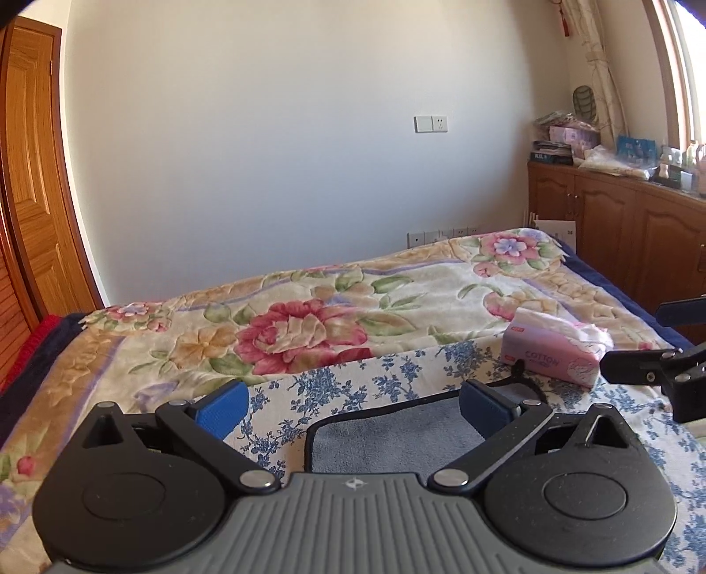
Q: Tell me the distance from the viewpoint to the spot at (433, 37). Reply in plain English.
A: It's roughly 4.0 ft from the lens.
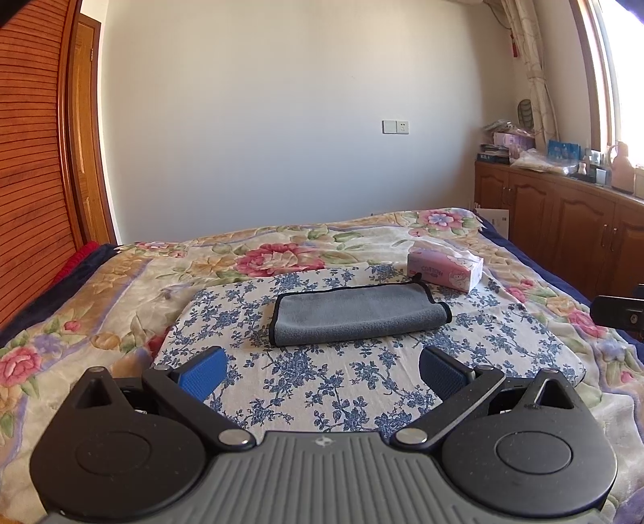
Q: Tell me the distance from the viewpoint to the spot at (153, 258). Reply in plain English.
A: It's roughly 2.9 ft from the lens.
